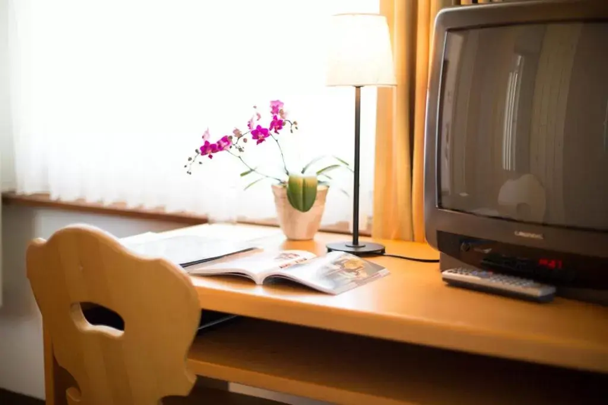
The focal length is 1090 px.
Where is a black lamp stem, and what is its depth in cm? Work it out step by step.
Pixel: (355, 244)
Endpoints: (356, 254), (357, 85)
Span in the image = √((357 − 356)² + (254 − 85)²) = 169 px
Physical span ≈ 36.4 cm
Distance = focal length × physical span ÷ span in the image = 1090 × 36.4 ÷ 169 = 234.8 cm
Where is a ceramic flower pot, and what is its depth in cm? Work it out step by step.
Pixel: (298, 218)
Endpoints: (275, 204), (320, 224)
Span in the image = √((320 − 275)² + (224 − 204)²) = 49 px
Physical span ≈ 11.3 cm
Distance = focal length × physical span ÷ span in the image = 1090 × 11.3 ÷ 49 = 251.4 cm
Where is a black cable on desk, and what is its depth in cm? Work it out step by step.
Pixel: (412, 258)
Endpoints: (382, 254), (438, 261)
Span in the image = √((438 − 382)² + (261 − 254)²) = 56 px
Physical span ≈ 11.7 cm
Distance = focal length × physical span ÷ span in the image = 1090 × 11.7 ÷ 56 = 227.7 cm
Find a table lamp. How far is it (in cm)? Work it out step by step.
Pixel: (357, 72)
Endpoints: (357, 254), (360, 14)
Span in the image = √((360 − 357)² + (254 − 14)²) = 240 px
Physical span ≈ 50.3 cm
Distance = focal length × physical span ÷ span in the image = 1090 × 50.3 ÷ 240 = 228.4 cm
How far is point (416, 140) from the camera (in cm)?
243.6
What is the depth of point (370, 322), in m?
1.91
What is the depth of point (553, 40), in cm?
195.8
